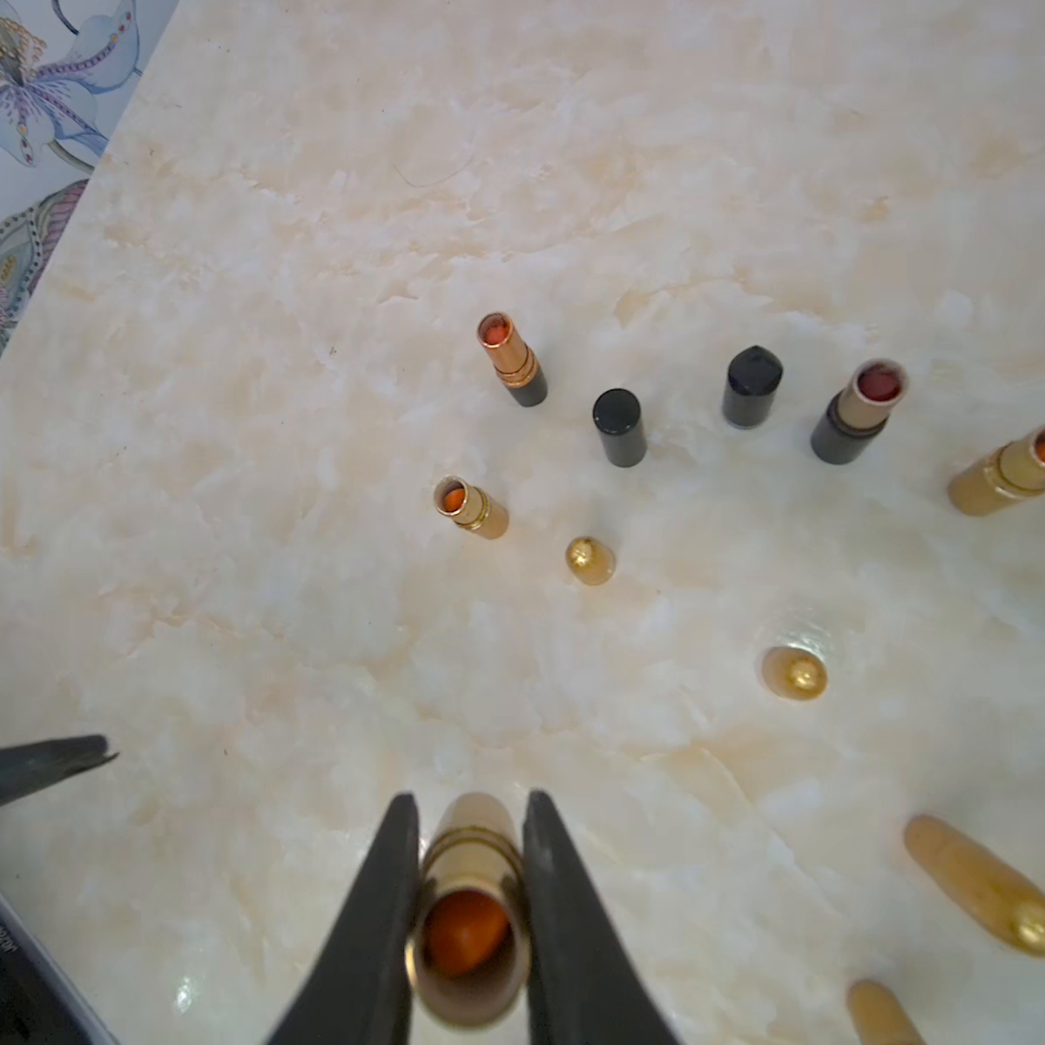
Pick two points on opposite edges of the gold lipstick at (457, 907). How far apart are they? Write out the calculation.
Actual span ≈ 1.4 cm
Endpoints: (417, 900), (528, 921)
Span in pixels = √((528 - 417)² + (921 - 900)²) = 113 px
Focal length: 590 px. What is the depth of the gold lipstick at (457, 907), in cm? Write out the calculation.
Depth = focal length · actual span / span in pixels = 590 · 1.4 / 113 = 7.3 cm
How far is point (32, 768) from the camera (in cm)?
13.5
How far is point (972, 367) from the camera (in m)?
0.248
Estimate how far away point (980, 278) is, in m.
0.254
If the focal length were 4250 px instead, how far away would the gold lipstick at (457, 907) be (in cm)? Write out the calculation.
Depth = focal length · actual span / span in pixels = 4250 · 1.4 / 113 = 52.7 cm
